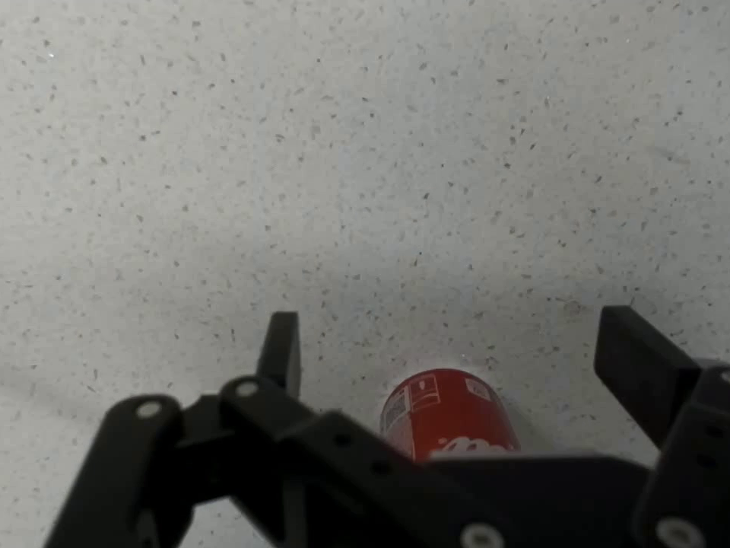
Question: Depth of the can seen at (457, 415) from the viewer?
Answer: About 21.3 centimetres.

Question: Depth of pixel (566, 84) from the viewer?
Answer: About 21.8 centimetres.

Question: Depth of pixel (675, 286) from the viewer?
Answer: About 24.0 centimetres.

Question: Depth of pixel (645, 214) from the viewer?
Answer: About 23.1 centimetres.

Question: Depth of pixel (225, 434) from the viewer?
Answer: About 10.8 centimetres.

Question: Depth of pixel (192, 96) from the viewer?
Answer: About 22.2 centimetres.

